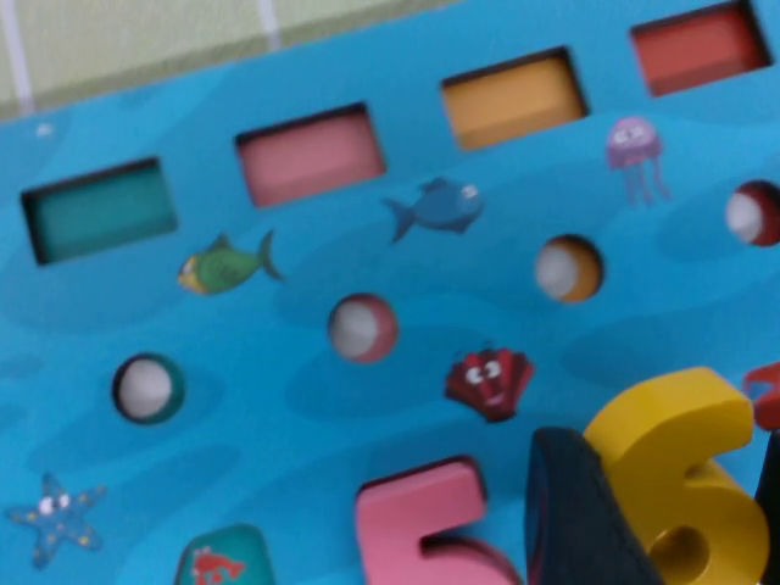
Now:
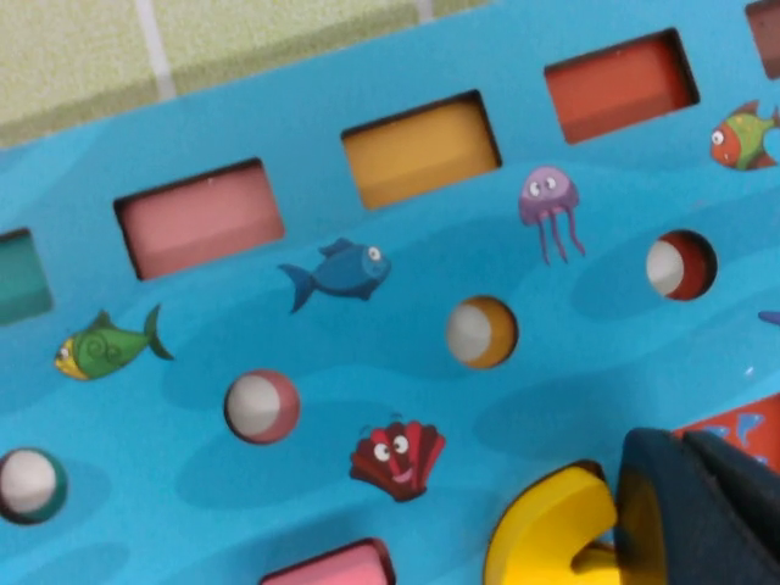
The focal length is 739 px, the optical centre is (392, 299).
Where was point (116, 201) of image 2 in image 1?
[237, 136]
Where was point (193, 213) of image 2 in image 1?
[304, 152]
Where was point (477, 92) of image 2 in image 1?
[565, 48]
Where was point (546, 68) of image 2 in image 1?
[632, 29]
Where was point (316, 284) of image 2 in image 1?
[415, 217]
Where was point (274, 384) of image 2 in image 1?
[374, 311]
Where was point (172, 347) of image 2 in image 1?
[283, 269]
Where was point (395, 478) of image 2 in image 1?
[487, 400]
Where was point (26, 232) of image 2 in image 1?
[154, 161]
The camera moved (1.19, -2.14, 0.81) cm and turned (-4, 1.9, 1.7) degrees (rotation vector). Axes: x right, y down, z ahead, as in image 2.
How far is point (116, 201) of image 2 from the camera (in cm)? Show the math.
Match in image 1: (237, 136)
Lens distortion: small
With the camera's turn undone = (237, 136) rotated by (4, -1.9, -1.7) degrees = (202, 85)
Shift in y = 85 - 201 = -116 px
Pixels from centre = 85 - 299 = -214 px
Depth = (focal length · move down - pixels from centre · move ahead) / shift = (739 · (-2.14) - (-214) · 0.81) / (-116) = (-1581.46 - (-173.34)) / (-116) = -1408.12 / (-116) = 12.1 cm
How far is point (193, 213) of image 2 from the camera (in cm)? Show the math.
Match in image 1: (304, 152)
Lens distortion: small
With the camera's turn undone = (304, 152) rotated by (4, -1.9, -1.7) degrees = (272, 100)
Shift in y = 100 - 213 = -113 px
Pixels from centre = 100 - 299 = -199 px
Depth = (focal length · move down - pixels from centre · move ahead) / shift = (739 · (-2.14) - (-199) · 0.81) / (-113) = (-1581.46 - (-161.19)) / (-113) = -1420.27 / (-113) = 12.6 cm
